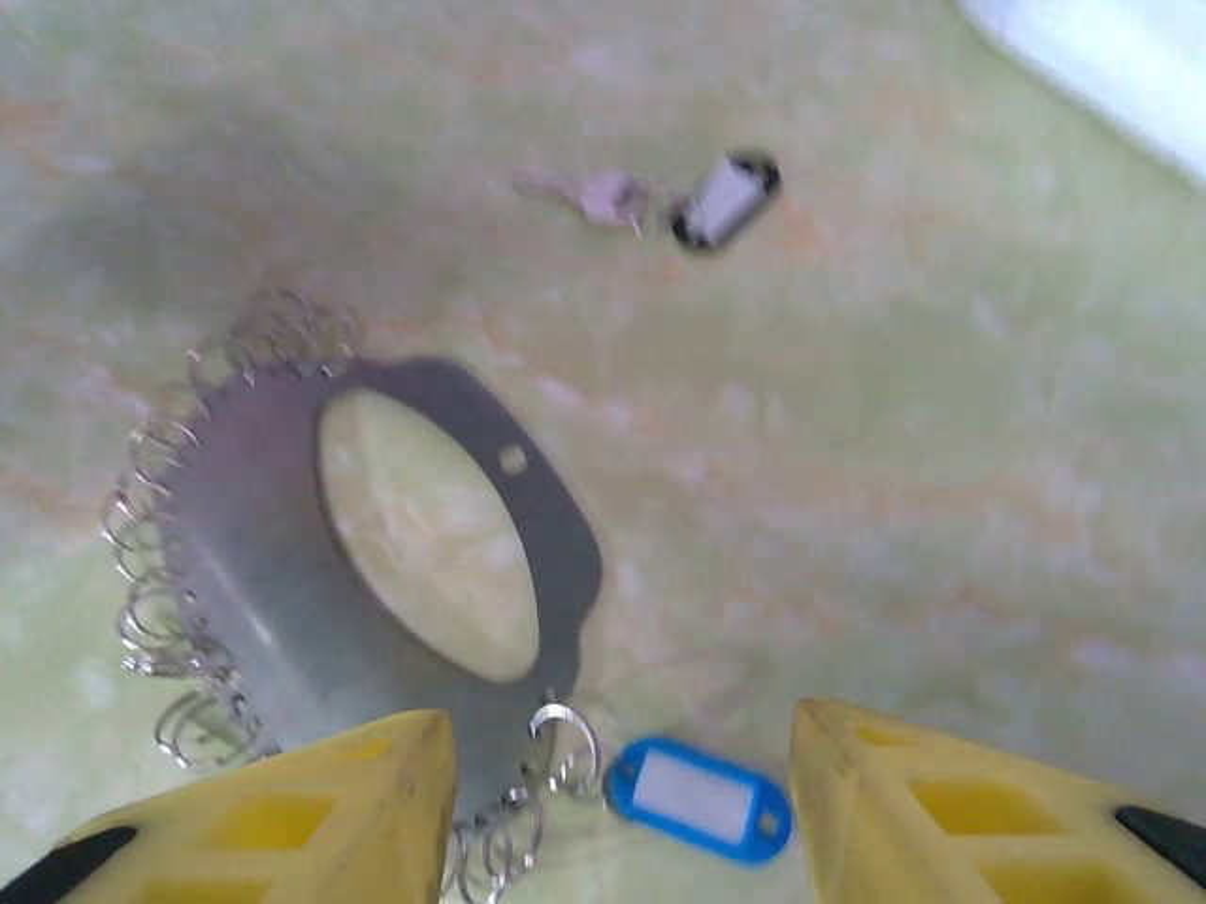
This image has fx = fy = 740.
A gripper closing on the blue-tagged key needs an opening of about twenty-two millimetres.
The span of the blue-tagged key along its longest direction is fifty millimetres.
